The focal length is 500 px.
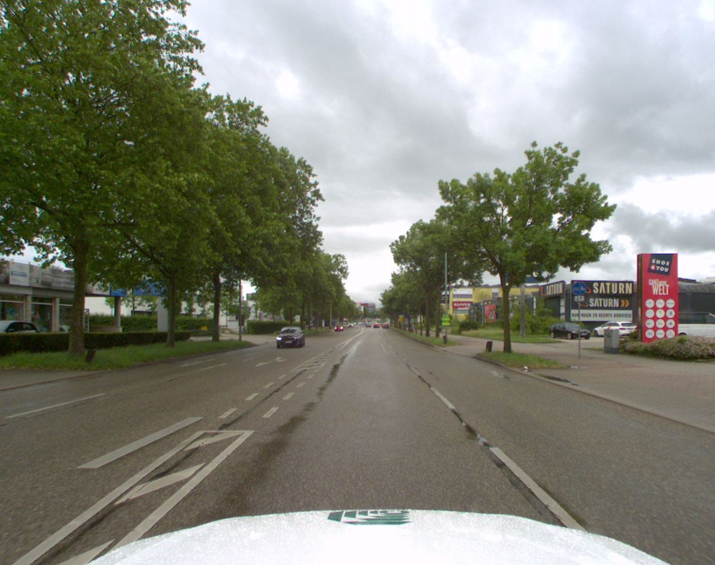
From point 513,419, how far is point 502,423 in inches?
11.6

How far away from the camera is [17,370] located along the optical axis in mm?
16562

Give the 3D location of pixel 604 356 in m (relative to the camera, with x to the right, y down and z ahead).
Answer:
(10.08, 3.01, 19.98)

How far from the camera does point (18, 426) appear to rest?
778 cm

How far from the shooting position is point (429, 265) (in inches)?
1686

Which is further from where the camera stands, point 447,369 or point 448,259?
point 448,259

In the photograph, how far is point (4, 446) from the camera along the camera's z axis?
6.34 meters

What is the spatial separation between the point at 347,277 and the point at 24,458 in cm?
6900

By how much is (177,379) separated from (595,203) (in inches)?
622

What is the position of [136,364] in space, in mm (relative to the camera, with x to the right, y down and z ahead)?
(-8839, 3277, 19791)

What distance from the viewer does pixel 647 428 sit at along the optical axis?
23.0 ft

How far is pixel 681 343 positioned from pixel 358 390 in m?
13.4

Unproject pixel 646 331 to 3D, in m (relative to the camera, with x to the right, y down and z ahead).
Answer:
(12.63, 2.14, 21.52)

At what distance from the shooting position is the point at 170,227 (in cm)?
1843

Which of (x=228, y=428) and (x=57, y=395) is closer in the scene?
(x=228, y=428)

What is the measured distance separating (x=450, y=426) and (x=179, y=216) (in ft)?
50.1

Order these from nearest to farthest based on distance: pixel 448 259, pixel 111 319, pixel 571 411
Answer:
pixel 571 411 → pixel 448 259 → pixel 111 319

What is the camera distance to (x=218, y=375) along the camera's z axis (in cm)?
1530

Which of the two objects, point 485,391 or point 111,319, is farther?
point 111,319

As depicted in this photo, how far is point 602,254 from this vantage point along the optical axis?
65.8 feet

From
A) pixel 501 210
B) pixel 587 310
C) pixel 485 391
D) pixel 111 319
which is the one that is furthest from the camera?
pixel 587 310

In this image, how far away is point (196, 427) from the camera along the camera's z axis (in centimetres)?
735

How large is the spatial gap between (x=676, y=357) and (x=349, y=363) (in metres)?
12.2
